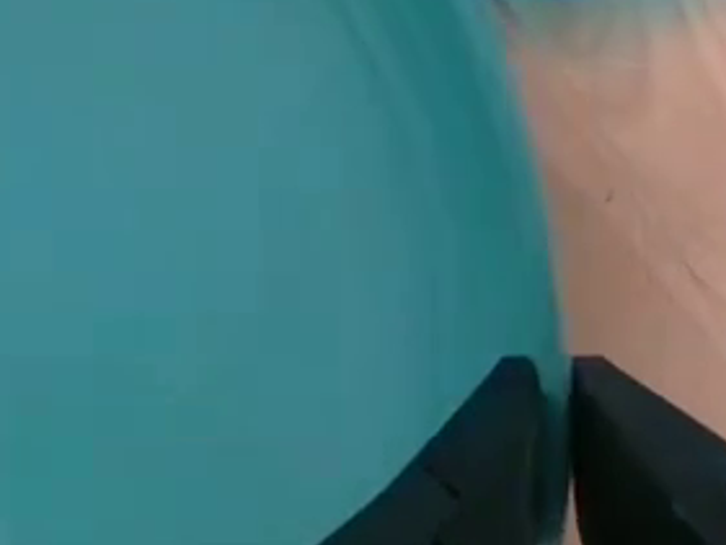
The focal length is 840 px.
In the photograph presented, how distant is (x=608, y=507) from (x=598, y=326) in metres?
0.098

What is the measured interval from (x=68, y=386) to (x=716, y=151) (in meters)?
0.137

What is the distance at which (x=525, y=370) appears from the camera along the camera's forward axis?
3.87 inches

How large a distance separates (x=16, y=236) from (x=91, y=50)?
0.036 meters

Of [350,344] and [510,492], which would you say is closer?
[510,492]

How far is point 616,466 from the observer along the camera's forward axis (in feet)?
0.260

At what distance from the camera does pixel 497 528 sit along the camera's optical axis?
0.203 ft

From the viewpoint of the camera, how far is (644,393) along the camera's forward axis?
89 millimetres

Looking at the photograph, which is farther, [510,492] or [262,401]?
[262,401]

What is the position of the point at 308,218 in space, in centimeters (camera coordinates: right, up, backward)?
(-0.8, 0.9, -13.1)

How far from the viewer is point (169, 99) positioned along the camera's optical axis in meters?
0.139

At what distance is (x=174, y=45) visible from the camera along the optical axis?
0.137 m

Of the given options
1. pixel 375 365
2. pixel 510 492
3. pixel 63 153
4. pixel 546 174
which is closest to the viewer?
pixel 510 492

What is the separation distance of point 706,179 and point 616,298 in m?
0.032

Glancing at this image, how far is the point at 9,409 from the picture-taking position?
15.8 cm

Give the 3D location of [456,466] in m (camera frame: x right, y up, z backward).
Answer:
(0.008, -0.017, -0.072)

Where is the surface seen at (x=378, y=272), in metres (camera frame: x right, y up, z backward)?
(0.003, 0.000, -0.128)

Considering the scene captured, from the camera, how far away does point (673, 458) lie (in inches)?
2.84

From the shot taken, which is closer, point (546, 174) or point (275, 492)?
point (275, 492)

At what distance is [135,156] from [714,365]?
0.118 metres

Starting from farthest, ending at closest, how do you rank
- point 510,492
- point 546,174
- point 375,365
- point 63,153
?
point 546,174 → point 63,153 → point 375,365 → point 510,492

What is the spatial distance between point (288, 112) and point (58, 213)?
47mm

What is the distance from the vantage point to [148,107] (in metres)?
0.141
